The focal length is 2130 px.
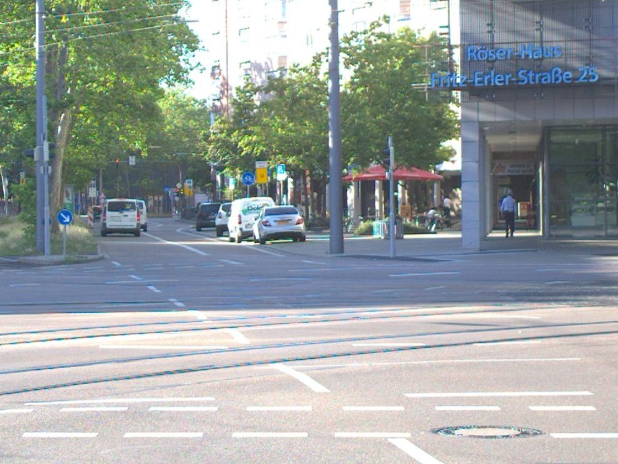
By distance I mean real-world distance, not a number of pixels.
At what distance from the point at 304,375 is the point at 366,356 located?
262 centimetres

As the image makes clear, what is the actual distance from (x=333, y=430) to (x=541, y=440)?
145cm

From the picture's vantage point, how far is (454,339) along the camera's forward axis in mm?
24230

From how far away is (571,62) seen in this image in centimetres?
6397

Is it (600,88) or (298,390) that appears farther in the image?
(600,88)

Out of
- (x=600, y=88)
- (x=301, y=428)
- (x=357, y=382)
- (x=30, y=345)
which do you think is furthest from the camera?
(x=600, y=88)

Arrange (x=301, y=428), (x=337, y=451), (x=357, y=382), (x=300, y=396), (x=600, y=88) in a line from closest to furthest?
(x=337, y=451), (x=301, y=428), (x=300, y=396), (x=357, y=382), (x=600, y=88)

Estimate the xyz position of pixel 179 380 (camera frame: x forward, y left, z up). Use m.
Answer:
(18.98, 1.15, -1.32)

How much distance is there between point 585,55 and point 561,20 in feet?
4.14

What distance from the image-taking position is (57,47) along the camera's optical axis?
7945 cm

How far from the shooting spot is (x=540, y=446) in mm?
13657

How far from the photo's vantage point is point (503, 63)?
64.6 metres

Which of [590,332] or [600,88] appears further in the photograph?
[600,88]

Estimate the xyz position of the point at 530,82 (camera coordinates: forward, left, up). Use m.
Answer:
(63.25, -6.54, 4.38)

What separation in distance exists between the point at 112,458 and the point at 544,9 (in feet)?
172

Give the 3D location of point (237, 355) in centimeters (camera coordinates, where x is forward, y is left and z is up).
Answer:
(2163, 73, -125)

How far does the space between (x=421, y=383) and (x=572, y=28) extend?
4672cm

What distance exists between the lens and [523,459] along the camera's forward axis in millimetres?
13158

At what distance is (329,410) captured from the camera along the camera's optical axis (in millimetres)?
16070

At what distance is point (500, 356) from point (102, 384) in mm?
4380

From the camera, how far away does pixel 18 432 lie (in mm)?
14312

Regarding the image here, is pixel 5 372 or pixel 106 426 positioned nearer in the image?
pixel 106 426

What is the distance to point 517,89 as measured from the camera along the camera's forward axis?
212 feet
